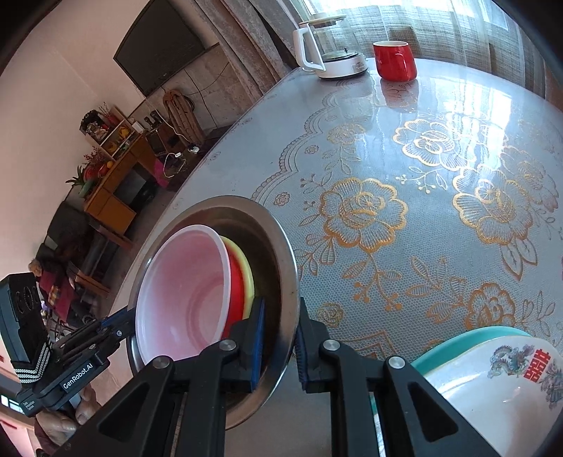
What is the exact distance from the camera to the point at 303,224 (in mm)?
222

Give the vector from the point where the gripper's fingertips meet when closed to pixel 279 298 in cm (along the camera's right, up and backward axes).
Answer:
(0.0, 0.9, 2.1)

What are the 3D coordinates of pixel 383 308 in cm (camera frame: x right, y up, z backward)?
(8.4, -5.0, -14.9)

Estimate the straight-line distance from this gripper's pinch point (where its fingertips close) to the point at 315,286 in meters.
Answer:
0.064

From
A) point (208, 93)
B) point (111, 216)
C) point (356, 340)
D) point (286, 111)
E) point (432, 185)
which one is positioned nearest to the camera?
point (356, 340)

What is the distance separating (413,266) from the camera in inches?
6.06

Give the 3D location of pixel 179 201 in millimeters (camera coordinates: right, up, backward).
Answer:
(-181, 82, -370)

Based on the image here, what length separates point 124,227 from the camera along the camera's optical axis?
85.08 inches

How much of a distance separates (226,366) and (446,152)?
0.301m

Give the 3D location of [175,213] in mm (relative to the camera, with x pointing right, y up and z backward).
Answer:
(-181, 57, -354)

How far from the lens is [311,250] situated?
203 millimetres

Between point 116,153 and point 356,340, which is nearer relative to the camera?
point 356,340

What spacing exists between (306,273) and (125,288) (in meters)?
0.331

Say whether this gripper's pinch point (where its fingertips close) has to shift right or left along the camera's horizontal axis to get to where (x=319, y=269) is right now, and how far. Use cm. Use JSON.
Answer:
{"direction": "right", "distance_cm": 3.7}

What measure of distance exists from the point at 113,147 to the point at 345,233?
309.3cm

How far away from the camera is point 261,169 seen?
12.02 inches

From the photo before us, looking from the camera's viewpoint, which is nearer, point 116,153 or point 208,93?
point 208,93

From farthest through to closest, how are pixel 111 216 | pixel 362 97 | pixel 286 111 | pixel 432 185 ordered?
1. pixel 111 216
2. pixel 286 111
3. pixel 362 97
4. pixel 432 185

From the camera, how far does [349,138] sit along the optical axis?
26.3 centimetres

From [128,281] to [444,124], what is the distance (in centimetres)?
57.9

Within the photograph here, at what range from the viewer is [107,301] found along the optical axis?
1891mm

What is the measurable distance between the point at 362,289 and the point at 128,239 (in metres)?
2.755

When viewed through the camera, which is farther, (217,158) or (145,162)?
(145,162)

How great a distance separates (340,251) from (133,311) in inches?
7.87

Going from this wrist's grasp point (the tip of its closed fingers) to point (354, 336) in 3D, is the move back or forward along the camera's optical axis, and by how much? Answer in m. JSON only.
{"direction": "forward", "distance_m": 0.019}

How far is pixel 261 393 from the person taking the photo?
8.5cm

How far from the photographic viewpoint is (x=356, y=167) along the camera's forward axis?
0.231 meters
